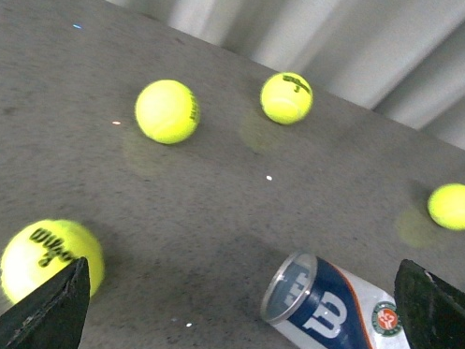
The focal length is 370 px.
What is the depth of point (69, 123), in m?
0.389
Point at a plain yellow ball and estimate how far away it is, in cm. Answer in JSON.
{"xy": [455, 205], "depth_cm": 53.0}
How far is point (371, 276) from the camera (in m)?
0.449
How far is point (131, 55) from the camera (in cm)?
48.9
